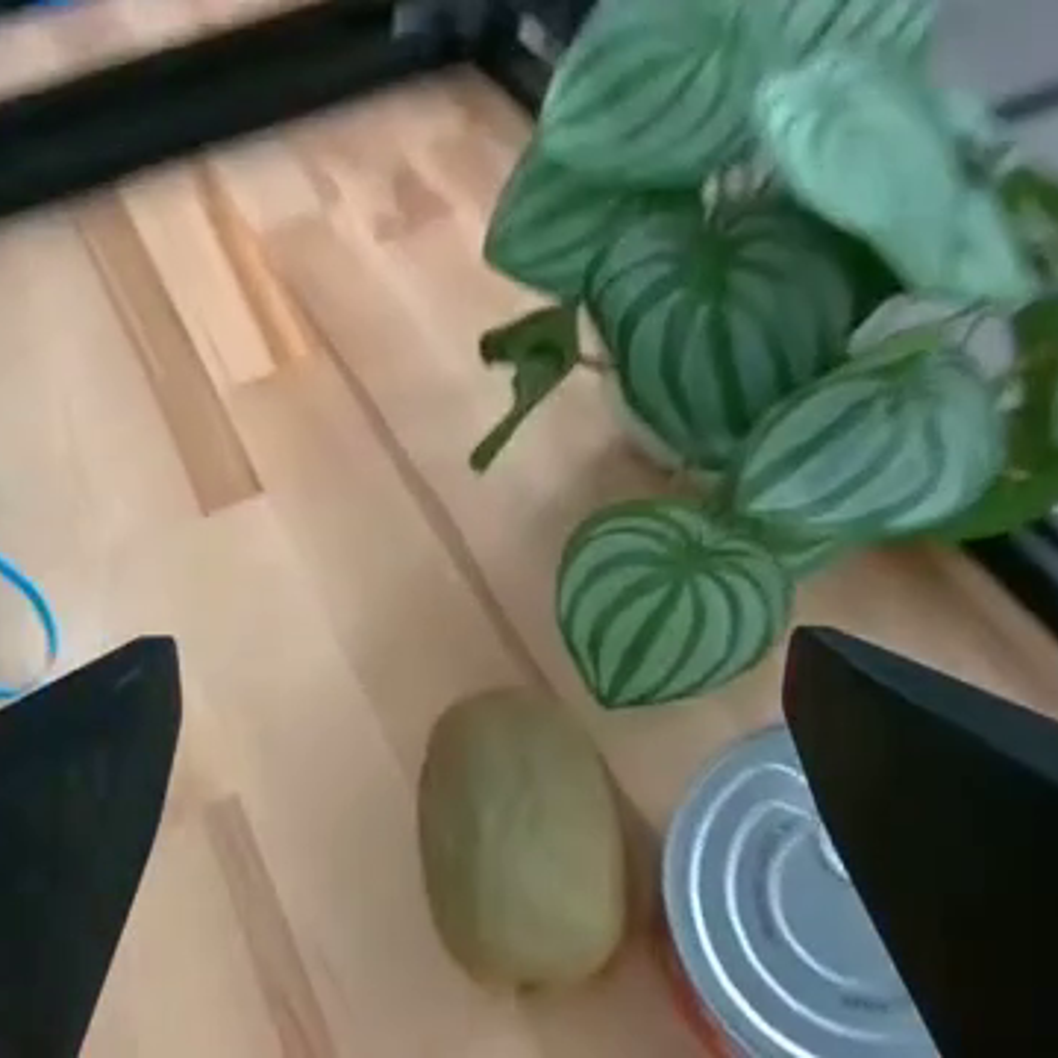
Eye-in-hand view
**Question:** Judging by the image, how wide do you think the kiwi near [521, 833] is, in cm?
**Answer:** Best guess: 4.6 cm.

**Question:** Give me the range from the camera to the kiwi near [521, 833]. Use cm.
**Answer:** Depth: 21.3 cm.

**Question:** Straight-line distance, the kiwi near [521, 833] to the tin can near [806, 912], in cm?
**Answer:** approx 6.6 cm

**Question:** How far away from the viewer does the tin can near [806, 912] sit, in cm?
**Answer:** Close to 21.2 cm.

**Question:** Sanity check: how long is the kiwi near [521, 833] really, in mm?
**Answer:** 67 mm end to end.

